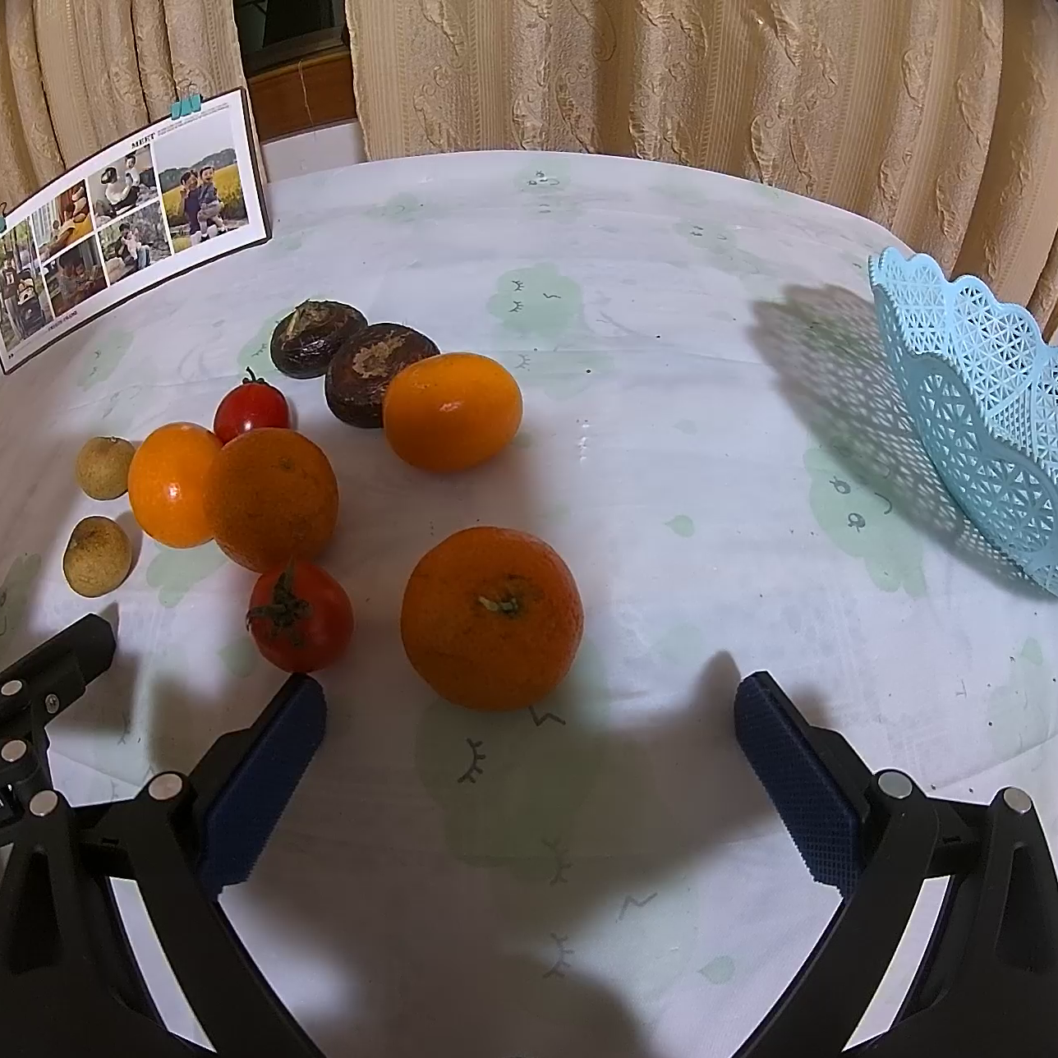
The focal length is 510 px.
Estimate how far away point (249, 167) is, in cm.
26.7
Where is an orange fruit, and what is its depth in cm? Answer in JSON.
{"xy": [490, 602], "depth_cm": 9.1}
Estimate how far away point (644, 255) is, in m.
0.252
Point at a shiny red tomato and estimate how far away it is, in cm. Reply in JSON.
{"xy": [299, 614], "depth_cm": 10.1}
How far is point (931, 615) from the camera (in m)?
0.120
